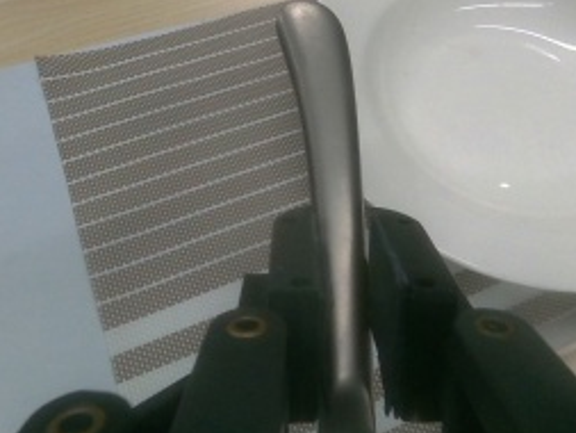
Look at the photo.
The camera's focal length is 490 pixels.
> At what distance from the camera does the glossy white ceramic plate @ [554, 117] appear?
The camera is 245 mm from the glossy white ceramic plate @ [554, 117].
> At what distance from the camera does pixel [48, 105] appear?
The camera is 248 mm from pixel [48, 105].
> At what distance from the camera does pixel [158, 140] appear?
The camera is 242 mm from pixel [158, 140].
